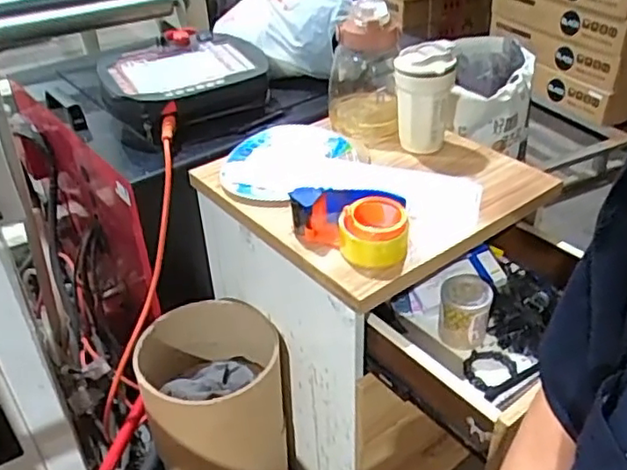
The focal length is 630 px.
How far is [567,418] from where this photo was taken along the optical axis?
418 millimetres

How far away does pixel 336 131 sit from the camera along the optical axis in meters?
1.087

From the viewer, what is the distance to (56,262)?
1.337 m

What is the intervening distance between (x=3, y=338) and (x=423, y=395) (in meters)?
0.530

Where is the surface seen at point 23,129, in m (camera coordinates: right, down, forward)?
(-0.575, -0.210, 1.246)

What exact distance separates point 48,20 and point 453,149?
84.6cm

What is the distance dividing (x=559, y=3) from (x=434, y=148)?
62.90 inches

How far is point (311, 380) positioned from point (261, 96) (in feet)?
1.691

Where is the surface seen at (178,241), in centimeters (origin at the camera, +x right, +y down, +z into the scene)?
(-23.3, 1.1, 108.5)

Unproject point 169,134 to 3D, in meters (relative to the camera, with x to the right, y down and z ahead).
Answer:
(-0.228, -0.160, 0.999)

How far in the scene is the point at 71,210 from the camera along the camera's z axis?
1431mm

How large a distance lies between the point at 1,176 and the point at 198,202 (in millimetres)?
294

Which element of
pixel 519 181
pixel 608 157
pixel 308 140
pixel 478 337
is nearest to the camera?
pixel 478 337

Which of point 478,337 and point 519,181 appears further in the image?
point 519,181

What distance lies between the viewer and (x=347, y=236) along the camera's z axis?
0.777 metres

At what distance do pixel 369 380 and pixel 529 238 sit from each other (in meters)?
0.335

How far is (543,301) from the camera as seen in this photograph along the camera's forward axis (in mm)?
853

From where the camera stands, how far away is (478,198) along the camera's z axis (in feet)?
3.043

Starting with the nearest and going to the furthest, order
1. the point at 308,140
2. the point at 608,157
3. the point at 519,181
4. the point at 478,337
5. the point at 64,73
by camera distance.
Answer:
1. the point at 478,337
2. the point at 519,181
3. the point at 308,140
4. the point at 64,73
5. the point at 608,157

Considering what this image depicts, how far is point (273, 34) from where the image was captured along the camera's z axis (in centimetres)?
121.7

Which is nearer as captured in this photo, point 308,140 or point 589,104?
point 308,140

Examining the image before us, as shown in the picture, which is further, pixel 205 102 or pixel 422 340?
pixel 205 102

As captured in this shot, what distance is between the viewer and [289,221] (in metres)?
0.877
